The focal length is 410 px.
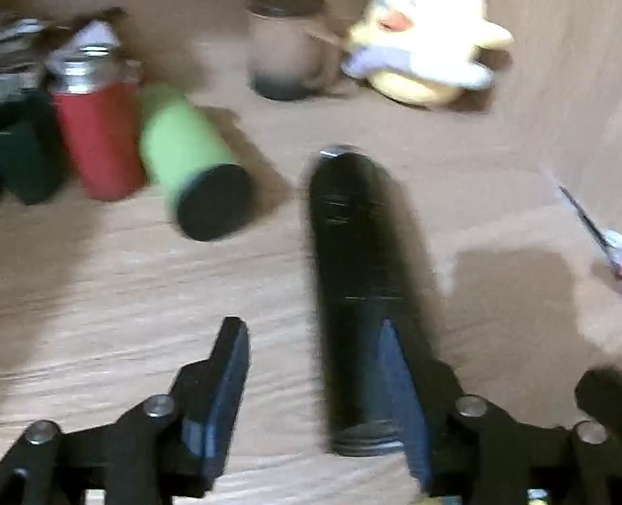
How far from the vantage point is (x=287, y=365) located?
245 mm

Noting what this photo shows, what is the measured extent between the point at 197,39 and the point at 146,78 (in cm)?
8.2

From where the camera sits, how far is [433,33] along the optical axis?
387mm

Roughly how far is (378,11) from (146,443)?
0.494 metres

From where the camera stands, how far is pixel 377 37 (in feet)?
1.404

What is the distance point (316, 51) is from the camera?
0.415 metres

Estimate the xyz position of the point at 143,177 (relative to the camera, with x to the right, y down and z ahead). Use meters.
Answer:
(-0.151, -0.066, 0.343)

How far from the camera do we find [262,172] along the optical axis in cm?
37.3

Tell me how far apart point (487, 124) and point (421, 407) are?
474 millimetres

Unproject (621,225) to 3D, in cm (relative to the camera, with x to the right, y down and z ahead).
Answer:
(31.0, -2.1, 32.4)

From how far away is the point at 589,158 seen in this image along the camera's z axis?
34.6 centimetres

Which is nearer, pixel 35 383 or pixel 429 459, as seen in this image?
pixel 429 459

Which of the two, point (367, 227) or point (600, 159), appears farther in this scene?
point (600, 159)

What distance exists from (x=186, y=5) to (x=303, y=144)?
9.18 inches

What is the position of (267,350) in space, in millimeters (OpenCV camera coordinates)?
(-27, 62, 251)

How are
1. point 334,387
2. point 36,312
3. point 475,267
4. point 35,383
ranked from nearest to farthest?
point 334,387
point 35,383
point 36,312
point 475,267

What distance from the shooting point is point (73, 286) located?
0.270m

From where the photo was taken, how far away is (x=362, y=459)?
0.206 meters

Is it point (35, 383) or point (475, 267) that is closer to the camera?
point (35, 383)

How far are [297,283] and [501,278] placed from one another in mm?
161

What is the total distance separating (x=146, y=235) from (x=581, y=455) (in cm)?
31.6

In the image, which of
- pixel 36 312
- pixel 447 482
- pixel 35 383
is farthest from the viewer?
pixel 36 312

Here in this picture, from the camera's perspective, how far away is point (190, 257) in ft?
0.979
